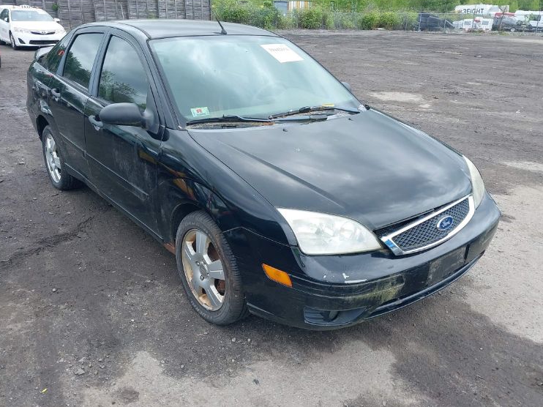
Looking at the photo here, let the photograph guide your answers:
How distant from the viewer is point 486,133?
8.30 metres

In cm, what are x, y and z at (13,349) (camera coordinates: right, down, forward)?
(-153, 87, 301)

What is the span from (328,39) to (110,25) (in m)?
26.5

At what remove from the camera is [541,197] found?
5.49 m

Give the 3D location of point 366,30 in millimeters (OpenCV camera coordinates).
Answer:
(7951, -14509, 42347)

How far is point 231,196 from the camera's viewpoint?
2778 mm

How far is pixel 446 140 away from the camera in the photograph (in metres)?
7.74

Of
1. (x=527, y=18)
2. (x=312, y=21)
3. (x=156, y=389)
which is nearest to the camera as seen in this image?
(x=156, y=389)

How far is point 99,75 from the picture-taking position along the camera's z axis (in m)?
4.14

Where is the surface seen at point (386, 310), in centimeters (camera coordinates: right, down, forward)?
(64, 59, 278)

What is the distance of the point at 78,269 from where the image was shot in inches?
155

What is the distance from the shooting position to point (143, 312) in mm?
3394

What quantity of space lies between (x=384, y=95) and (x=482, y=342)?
30.3 ft

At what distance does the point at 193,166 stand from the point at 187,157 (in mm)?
91

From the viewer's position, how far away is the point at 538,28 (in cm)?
4615

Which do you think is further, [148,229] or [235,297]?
[148,229]

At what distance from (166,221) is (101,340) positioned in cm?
85

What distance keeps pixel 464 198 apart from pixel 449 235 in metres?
0.32

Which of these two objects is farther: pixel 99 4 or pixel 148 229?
pixel 99 4

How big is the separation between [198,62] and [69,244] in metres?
1.92

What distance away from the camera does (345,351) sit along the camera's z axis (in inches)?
119

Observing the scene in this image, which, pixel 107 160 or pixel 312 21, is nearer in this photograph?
pixel 107 160

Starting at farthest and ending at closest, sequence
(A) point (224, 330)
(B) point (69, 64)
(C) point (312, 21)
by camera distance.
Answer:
(C) point (312, 21) → (B) point (69, 64) → (A) point (224, 330)
